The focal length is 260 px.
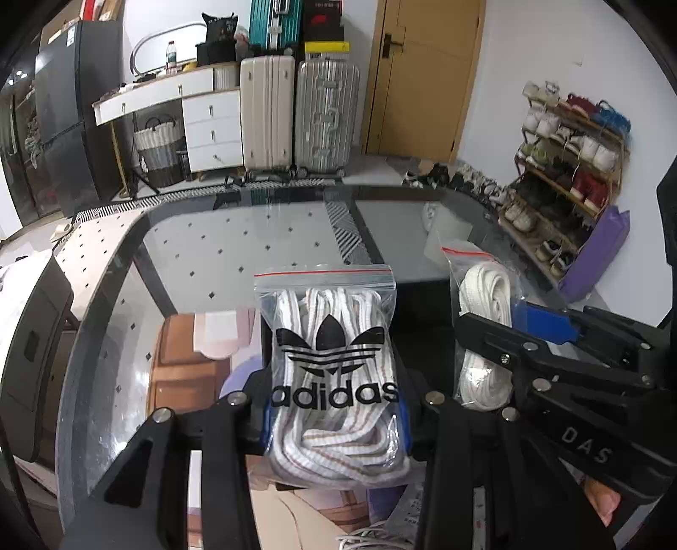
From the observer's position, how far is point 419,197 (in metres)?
0.498

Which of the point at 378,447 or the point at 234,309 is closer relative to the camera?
the point at 378,447

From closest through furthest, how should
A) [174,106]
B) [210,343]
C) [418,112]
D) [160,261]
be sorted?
[210,343], [160,261], [174,106], [418,112]

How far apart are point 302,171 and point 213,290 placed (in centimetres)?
139.3

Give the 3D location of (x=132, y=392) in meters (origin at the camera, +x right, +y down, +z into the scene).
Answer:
(-0.181, 0.098, 0.161)

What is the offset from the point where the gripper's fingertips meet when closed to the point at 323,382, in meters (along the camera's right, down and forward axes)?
(-0.004, 0.002, -0.040)

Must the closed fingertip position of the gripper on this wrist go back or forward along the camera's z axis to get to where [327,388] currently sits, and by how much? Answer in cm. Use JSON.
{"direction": "back", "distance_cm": 4.1}

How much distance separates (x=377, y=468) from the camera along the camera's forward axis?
0.070m

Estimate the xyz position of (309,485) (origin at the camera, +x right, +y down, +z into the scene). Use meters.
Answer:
(-0.009, 0.070, 0.069)

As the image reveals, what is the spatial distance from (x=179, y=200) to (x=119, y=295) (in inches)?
8.77

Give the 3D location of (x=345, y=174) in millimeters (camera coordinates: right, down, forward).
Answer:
(57, -683, 1567)

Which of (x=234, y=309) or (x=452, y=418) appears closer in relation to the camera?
(x=452, y=418)

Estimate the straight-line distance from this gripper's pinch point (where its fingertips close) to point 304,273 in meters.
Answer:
0.044

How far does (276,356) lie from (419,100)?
224.4 centimetres

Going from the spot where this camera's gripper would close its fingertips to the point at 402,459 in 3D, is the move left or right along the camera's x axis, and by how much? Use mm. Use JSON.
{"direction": "right", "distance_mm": 23}

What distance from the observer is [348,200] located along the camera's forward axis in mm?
460

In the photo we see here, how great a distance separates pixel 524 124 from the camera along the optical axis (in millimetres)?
980

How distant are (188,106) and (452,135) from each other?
208.4cm

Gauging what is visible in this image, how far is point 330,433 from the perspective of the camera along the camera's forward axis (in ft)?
0.255

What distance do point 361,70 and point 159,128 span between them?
4.655 feet

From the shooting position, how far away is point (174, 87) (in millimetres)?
897

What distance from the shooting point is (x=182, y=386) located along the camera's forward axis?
17.5cm

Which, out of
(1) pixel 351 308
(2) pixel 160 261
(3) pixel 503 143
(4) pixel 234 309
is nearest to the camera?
(1) pixel 351 308

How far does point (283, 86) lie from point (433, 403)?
4.921 feet

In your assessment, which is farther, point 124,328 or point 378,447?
point 124,328

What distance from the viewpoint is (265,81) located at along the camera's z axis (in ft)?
3.363

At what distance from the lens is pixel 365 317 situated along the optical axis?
11.5 centimetres
